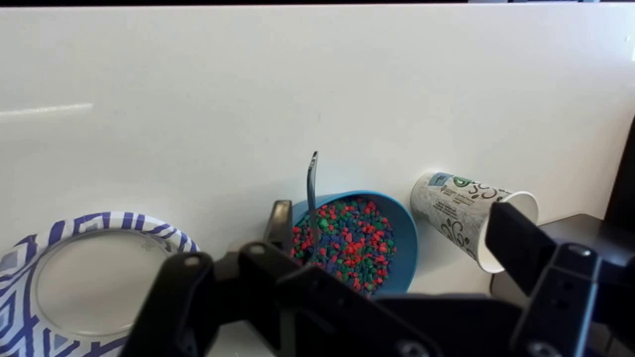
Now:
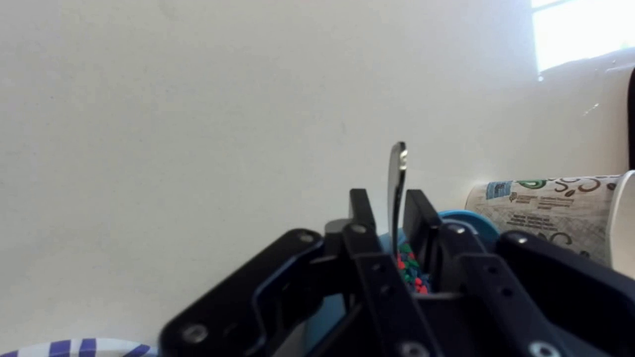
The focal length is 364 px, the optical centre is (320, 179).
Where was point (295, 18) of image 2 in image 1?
[295, 38]
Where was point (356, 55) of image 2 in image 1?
[340, 66]
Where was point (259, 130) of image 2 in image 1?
[257, 112]
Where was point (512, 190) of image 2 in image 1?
[445, 183]
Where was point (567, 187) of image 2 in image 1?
[476, 192]
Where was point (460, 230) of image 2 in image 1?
on the gripper
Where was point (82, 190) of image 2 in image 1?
[146, 135]
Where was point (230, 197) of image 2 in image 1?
[231, 151]
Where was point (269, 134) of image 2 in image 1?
[263, 115]
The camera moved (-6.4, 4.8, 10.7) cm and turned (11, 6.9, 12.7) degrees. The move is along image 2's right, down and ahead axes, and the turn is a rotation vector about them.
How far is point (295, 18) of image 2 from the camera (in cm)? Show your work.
Match in image 1: (295, 38)
Lens distortion: small
Corrected for the turn = (295, 38) rotated by (-11, -6.9, -12.7) degrees = (231, 125)
Shift in y = 125 − 18 = 107 px
Pixels from centre = 125 − 179 = -54 px
Depth = (focal length × move down − pixels from centre × move ahead) ÷ shift = (364 × 4.8 − (-54) × 10.7) ÷ 107 = (1747.2 − (-577.8)) ÷ 107 = 2325 ÷ 107 = 21.7 cm
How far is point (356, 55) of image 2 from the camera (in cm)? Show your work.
Match in image 1: (340, 66)
Lens distortion: small
Corrected for the turn = (340, 66) rotated by (-11, -6.9, -12.7) degrees = (280, 142)
Shift in y = 142 − 55 = 87 px
Pixels from centre = 142 − 179 = -37 px
Depth = (focal length × move down − pixels from centre × move ahead) ÷ shift = (364 × 4.8 − (-37) × 10.7) ÷ 87 = (1747.2 − (-395.9)) ÷ 87 = 2143.1 ÷ 87 = 24.6 cm
